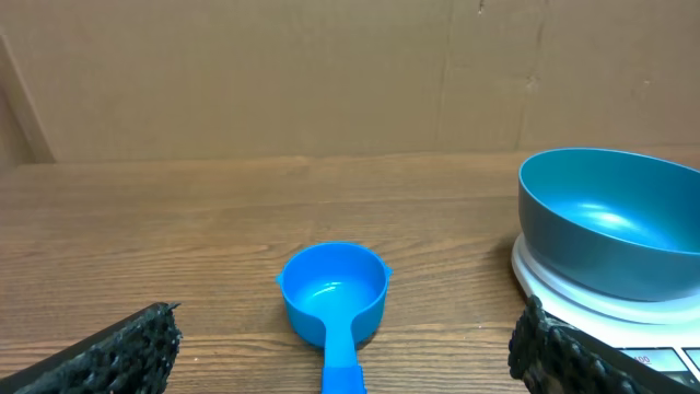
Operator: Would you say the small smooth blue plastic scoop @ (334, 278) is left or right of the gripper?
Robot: It's left for the small smooth blue plastic scoop @ (334, 278).
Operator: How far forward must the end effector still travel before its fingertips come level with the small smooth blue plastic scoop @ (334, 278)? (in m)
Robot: The small smooth blue plastic scoop @ (334, 278) is 0.19 metres ahead.
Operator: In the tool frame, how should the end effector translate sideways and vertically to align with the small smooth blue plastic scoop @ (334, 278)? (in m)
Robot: Aligning the claw with the small smooth blue plastic scoop @ (334, 278) in gripper coordinates takes 0.02 metres to the left and 0.14 metres down.
